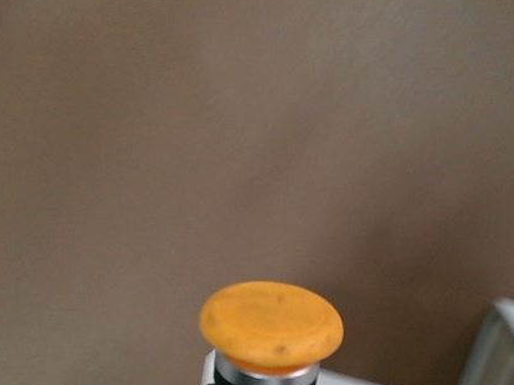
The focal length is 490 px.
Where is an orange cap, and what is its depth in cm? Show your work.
Location: (270, 326)
Edges: (200, 328), (342, 328)
Span in the image = 342 − 200 = 142 px
Real span ≈ 3.7 cm
Depth = focal length × real span / span in the image = 490 × 3.7 / 142 = 12.8 cm
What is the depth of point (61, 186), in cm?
51.8
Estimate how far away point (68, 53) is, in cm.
47.5
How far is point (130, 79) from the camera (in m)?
0.471
